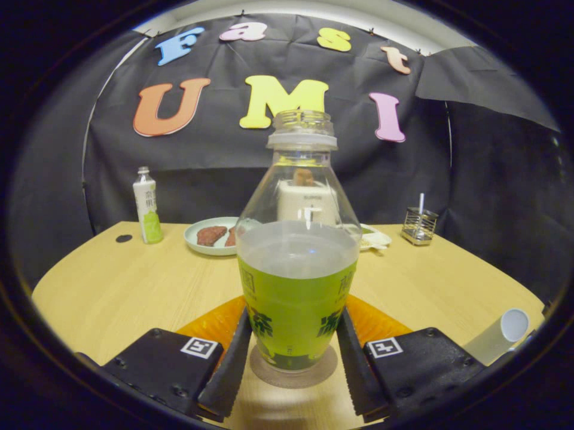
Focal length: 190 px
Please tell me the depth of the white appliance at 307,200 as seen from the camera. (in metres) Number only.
0.084
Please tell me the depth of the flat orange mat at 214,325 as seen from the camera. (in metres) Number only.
0.090
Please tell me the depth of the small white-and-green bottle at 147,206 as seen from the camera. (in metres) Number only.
0.392
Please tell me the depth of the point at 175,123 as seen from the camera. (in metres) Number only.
0.538
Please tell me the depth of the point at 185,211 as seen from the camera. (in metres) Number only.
0.625
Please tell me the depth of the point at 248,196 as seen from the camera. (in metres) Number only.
0.646
